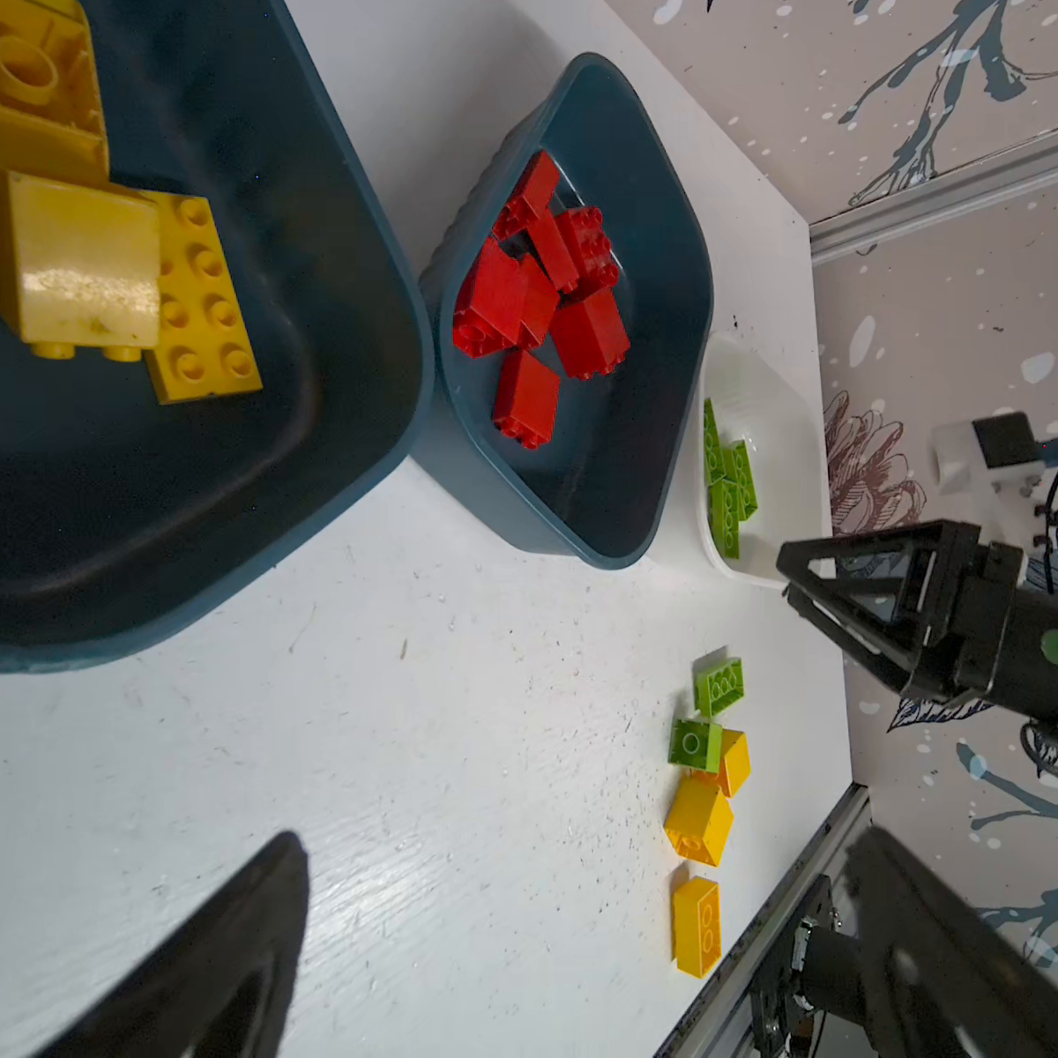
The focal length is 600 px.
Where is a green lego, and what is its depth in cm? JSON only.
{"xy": [696, 740], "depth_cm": 43.7}
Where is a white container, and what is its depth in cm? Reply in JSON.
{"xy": [760, 409], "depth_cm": 54.8}
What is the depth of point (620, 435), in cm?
37.4
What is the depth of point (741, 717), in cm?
54.1
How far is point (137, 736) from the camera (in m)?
0.19
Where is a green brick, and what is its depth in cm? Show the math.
Pixel: (736, 457)
Endpoints: (734, 445), (748, 517)
Span in pixels = sqrt((748 - 734)^2 + (517 - 445)^2) = 73 px
Physical span: about 6.3 cm
Depth = focal length * physical span / span in pixels = 600 * 6.3 / 73 = 51.8 cm
